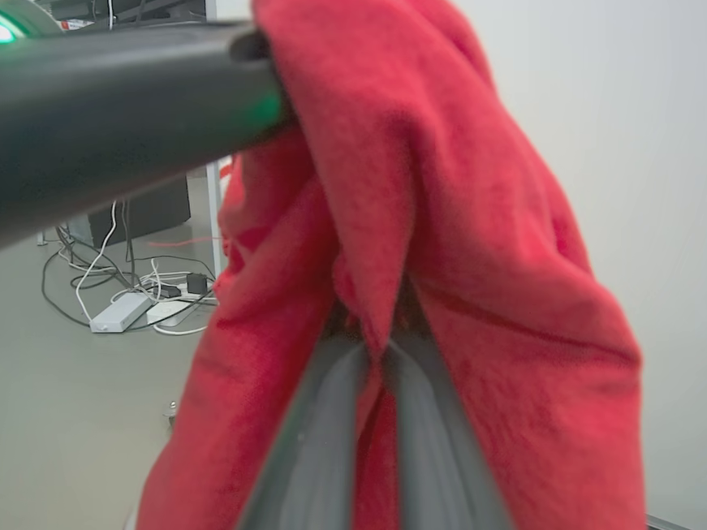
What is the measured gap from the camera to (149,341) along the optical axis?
1110 mm

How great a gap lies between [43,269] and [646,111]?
179.9 cm

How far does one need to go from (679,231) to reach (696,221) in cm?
2.0

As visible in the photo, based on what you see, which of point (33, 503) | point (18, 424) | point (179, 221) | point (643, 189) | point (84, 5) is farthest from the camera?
point (179, 221)

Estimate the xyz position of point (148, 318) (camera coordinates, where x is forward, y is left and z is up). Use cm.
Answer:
(120.7, 60.4, -15.7)

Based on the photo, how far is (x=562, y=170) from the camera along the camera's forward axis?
0.482 metres

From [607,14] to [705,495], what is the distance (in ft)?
2.120

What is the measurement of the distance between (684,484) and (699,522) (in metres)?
0.067

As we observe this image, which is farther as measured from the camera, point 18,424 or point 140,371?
point 140,371

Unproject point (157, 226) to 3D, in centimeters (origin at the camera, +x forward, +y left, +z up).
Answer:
(194.2, 93.4, 18.7)

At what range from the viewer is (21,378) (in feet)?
3.130

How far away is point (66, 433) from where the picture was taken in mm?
808

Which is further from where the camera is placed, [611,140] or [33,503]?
[33,503]

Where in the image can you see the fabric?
(492, 291)

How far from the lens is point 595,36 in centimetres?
42.2

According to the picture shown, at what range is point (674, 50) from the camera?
0.388 m

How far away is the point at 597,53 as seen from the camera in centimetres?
42.6

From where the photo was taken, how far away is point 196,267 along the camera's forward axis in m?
1.546
